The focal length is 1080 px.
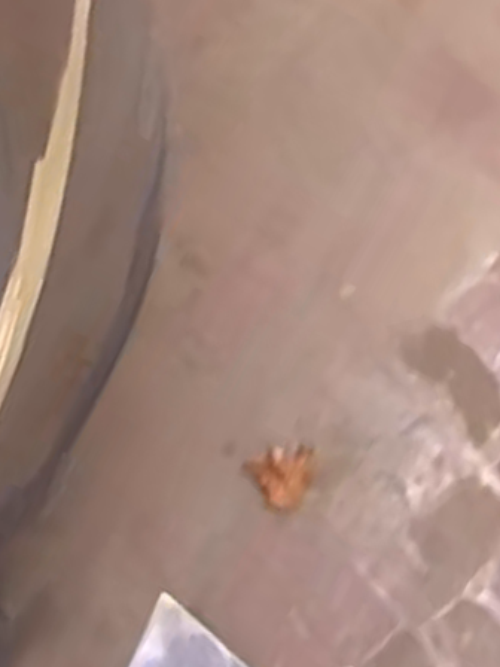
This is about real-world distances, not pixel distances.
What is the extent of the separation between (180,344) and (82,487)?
0.26 m

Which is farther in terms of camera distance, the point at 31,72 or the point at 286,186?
the point at 286,186

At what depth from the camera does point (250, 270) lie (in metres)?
1.69

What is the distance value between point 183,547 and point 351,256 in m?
0.53

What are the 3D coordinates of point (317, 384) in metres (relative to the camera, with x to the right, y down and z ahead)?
(0.103, 0.078, 1.636)

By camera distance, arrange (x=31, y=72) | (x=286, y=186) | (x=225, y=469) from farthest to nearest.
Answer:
(x=286, y=186) → (x=225, y=469) → (x=31, y=72)

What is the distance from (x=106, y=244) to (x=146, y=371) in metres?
0.67

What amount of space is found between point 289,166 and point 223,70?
0.21 m

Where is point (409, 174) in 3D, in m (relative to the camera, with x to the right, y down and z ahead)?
(0.244, -0.241, 1.653)

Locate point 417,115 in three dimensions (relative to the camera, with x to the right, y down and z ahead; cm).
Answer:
(28.4, -36.9, 183.9)

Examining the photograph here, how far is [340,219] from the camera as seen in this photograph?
5.806 ft

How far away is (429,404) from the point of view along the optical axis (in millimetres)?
1643

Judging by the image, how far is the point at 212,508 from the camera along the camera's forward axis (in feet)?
5.17

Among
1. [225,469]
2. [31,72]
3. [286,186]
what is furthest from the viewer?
[286,186]

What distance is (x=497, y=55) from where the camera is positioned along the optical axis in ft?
6.08

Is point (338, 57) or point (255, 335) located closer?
point (255, 335)

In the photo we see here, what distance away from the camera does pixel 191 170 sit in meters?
1.80

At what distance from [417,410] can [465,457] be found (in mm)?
100

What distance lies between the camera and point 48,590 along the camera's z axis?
150.7cm

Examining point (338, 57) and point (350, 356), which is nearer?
point (350, 356)

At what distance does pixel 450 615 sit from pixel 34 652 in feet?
1.92

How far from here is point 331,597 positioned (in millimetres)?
1543

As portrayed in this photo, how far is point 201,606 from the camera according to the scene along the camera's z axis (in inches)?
59.88
